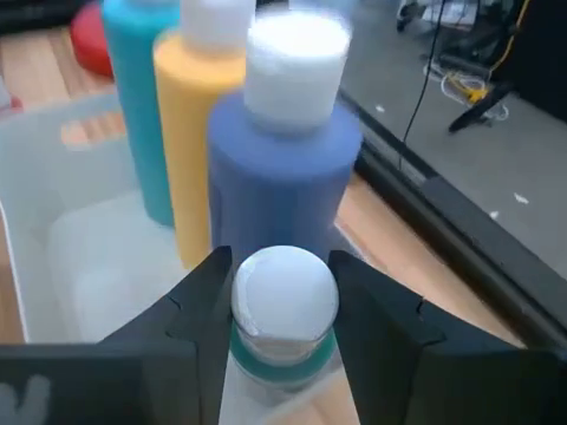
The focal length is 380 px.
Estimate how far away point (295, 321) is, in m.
0.090
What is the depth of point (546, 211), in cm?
146.7
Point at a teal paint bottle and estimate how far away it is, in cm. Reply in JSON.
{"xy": [138, 30], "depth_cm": 16.0}
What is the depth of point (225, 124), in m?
0.115
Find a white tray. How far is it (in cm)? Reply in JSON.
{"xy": [96, 265], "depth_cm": 24.0}
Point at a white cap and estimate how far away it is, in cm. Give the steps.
Position in the image: (298, 37)
Edge pixels: (247, 66), (342, 73)
Size in pixels = sqrt((342 - 247)**2 + (73 - 66)**2) = 95 px
True size ~ 2.5 cm
Depth = focal length * true size / size in pixels = 380 * 2.5 / 95 = 10.0 cm
